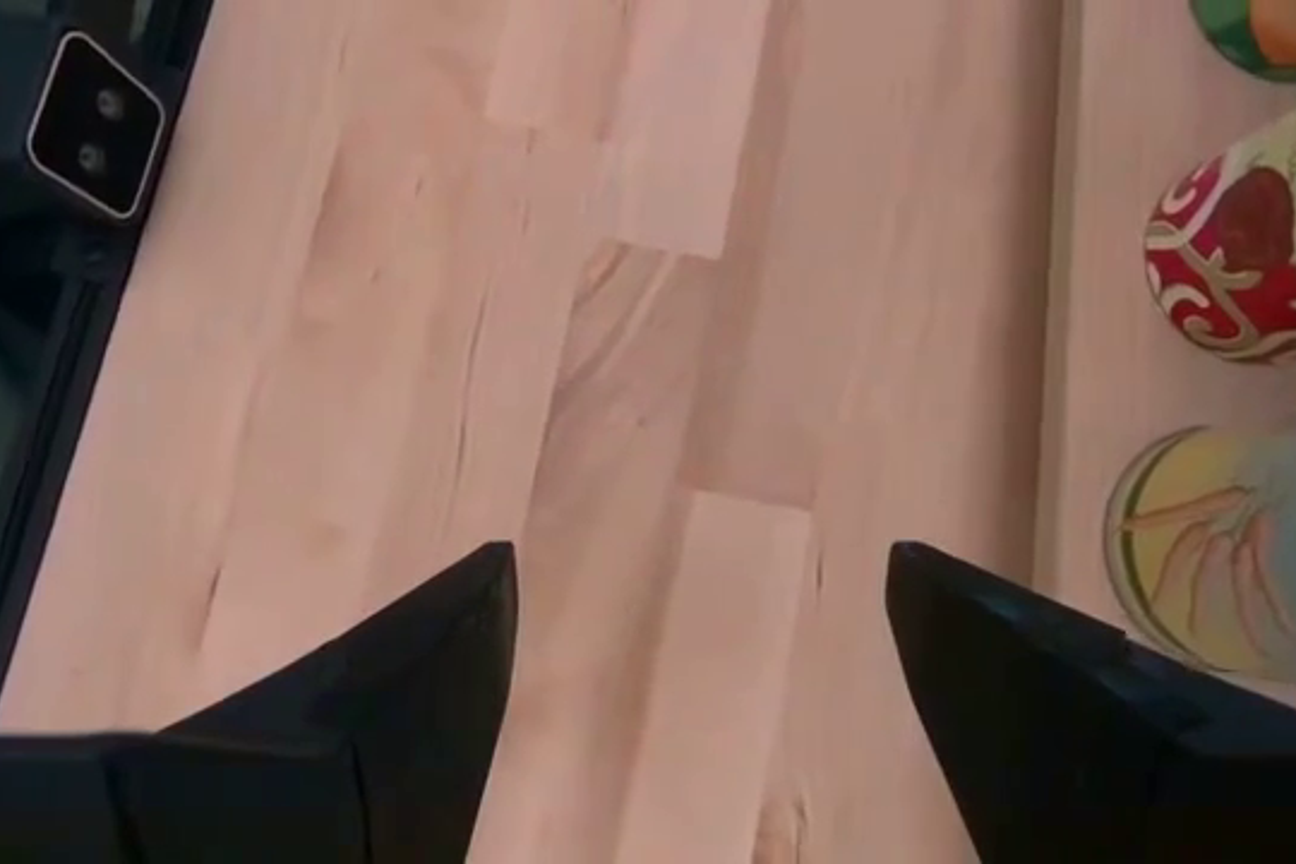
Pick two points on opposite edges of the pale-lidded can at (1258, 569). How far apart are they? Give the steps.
Real size ≈ 5.5 cm
Endpoints: (1258, 430), (1258, 675)
Size in pixels = 675 - 430 = 245 px
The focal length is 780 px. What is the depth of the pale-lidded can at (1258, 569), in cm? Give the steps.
Depth = focal length · real size / size in pixels = 780 · 5.5 / 245 = 17.5 cm
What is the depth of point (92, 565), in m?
0.25
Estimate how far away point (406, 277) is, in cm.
26.4
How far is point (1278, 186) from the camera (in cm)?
17.9
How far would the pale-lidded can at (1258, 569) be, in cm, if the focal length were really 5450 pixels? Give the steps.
Depth = focal length · real size / size in pixels = 5450 · 5.5 / 245 = 122.3 cm
